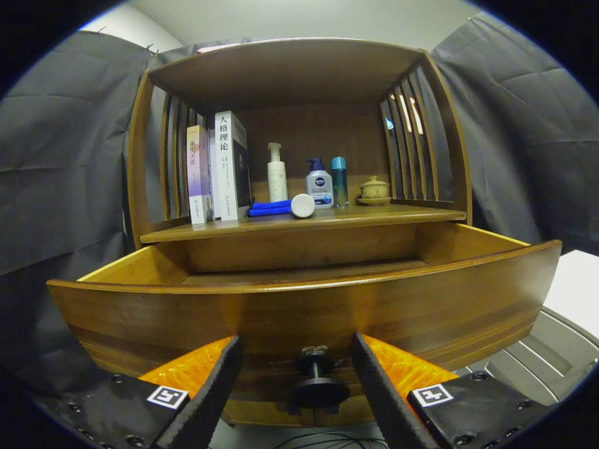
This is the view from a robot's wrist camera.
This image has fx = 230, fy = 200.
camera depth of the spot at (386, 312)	0.127 meters
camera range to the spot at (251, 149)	0.652 meters
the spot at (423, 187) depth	0.459 meters
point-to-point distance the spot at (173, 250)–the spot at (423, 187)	0.531 meters
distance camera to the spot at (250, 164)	0.656 meters
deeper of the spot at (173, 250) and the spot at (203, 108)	the spot at (203, 108)
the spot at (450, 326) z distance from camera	0.129 meters
